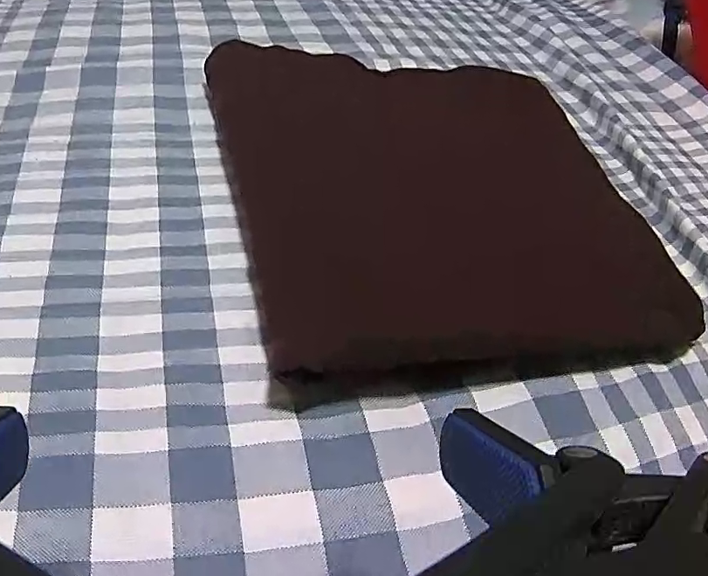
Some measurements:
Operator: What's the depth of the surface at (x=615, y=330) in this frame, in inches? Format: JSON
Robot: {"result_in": 14.1}
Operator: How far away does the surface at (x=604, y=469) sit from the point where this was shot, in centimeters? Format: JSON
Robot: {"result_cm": 9.8}
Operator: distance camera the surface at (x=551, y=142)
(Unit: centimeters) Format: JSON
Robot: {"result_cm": 50.3}
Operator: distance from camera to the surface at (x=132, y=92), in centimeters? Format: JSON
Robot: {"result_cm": 51.0}
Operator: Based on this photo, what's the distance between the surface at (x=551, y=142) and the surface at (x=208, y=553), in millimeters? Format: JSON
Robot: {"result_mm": 409}
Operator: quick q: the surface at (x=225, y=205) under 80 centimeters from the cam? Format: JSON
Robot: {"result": true}
